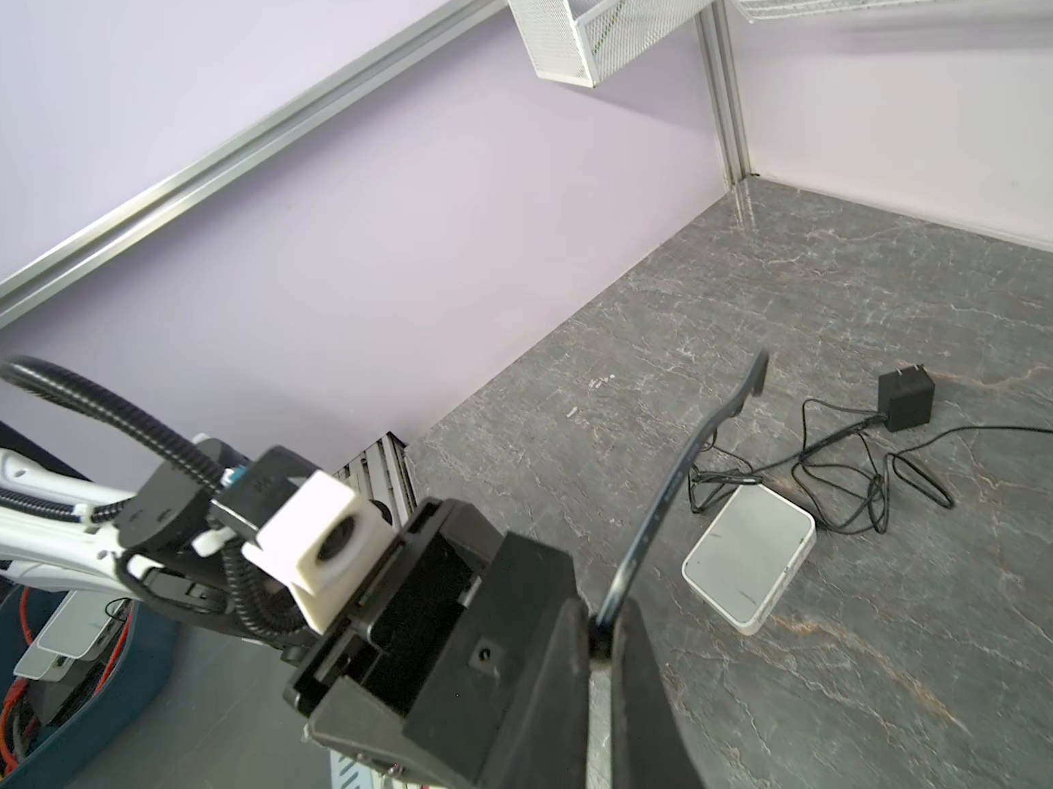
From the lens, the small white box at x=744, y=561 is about 14.9 inches away.
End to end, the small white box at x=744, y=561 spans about 4.1 inches.
